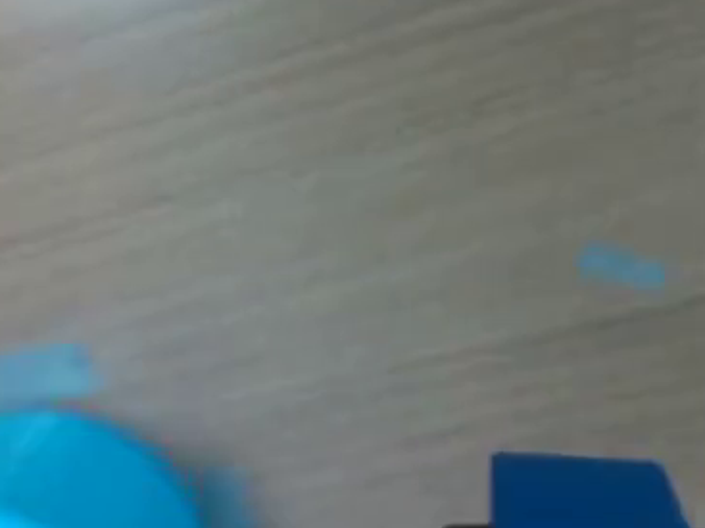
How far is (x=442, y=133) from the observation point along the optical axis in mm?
289

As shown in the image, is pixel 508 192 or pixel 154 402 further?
pixel 154 402

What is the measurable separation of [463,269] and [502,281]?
10mm

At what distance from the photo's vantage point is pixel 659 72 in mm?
280

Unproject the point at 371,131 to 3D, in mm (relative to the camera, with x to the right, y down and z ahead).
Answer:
(5, -33, 290)

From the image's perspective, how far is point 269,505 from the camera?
0.324m

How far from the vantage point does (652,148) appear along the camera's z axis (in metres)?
0.286

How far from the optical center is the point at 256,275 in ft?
0.996

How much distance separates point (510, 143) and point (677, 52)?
0.147 ft

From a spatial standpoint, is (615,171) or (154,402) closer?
(615,171)

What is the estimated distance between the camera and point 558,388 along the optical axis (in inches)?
12.10

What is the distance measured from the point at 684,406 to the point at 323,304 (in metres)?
0.097

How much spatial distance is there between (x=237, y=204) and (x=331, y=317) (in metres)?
0.038

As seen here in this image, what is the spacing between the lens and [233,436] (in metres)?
0.318

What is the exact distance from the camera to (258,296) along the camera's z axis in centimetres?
30.5

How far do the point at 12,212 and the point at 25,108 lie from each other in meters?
0.028

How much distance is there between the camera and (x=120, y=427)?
0.320 meters

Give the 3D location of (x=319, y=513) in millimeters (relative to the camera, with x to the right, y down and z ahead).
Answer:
(-9, 67, 323)

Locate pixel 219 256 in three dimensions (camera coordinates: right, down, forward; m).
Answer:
(-0.034, -0.002, 0.303)

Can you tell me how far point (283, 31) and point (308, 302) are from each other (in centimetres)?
7.0
